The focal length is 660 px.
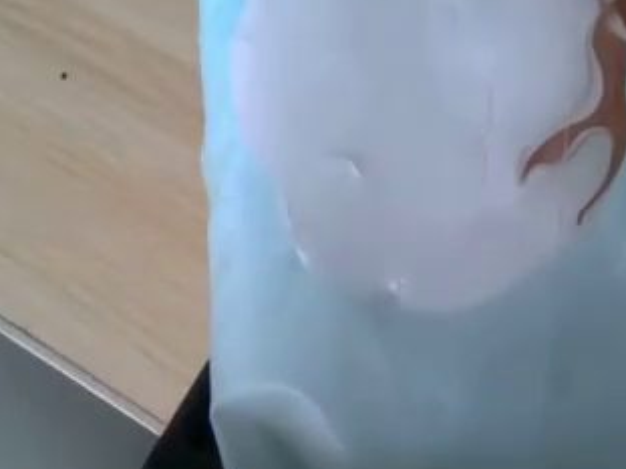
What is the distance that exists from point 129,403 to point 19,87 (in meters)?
0.15

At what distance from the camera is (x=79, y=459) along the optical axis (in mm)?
271

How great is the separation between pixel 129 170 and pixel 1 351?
9.1 centimetres

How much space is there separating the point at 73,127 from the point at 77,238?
0.05m

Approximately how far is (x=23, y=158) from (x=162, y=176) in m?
0.06

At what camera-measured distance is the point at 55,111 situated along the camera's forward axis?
1.018ft

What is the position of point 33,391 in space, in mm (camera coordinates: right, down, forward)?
(-115, 66, 288)

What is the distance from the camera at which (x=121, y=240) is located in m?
0.29

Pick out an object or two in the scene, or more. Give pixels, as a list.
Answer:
- pack (457, 222)

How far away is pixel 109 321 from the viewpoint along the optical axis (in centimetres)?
27.8

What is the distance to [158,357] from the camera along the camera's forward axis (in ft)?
0.88

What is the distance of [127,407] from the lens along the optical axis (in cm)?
26.7

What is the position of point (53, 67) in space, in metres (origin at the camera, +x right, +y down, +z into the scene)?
(-0.113, -0.073, 0.317)

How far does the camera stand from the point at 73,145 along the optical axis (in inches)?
11.95

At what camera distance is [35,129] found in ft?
1.02
